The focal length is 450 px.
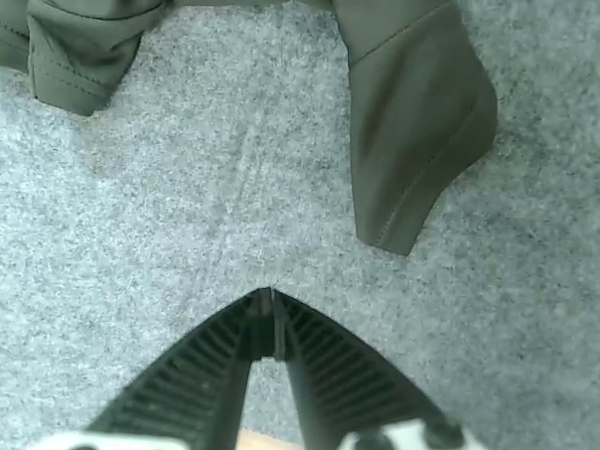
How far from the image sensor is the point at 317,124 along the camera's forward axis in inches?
8.69

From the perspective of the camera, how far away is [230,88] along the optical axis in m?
0.22

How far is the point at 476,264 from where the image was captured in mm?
236

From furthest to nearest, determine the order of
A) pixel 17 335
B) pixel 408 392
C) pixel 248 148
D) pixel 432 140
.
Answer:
pixel 17 335, pixel 248 148, pixel 432 140, pixel 408 392

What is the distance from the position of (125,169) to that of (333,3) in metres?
0.13

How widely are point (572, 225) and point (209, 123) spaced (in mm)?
192

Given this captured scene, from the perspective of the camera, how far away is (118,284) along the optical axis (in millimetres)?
238

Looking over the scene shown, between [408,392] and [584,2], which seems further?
[584,2]

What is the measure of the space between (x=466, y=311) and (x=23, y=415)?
254 millimetres

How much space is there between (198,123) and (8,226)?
4.46 inches

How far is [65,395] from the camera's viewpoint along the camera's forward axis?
251 mm

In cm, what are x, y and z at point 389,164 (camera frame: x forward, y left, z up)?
(20.9, -4.2, 2.8)

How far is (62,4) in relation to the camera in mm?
184

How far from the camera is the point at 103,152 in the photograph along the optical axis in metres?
0.22

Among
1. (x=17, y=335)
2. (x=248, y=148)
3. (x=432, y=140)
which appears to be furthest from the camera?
(x=17, y=335)

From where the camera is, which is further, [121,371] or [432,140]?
[121,371]

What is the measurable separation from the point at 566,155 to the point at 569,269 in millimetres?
60

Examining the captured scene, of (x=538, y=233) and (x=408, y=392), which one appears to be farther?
(x=538, y=233)

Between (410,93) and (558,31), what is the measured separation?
84mm

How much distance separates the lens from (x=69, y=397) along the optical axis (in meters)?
0.25

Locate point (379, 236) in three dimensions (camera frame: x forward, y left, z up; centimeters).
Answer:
(22.4, -4.0, -0.6)

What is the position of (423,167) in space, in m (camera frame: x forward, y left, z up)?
(0.210, -0.058, 0.027)

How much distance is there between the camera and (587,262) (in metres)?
0.24
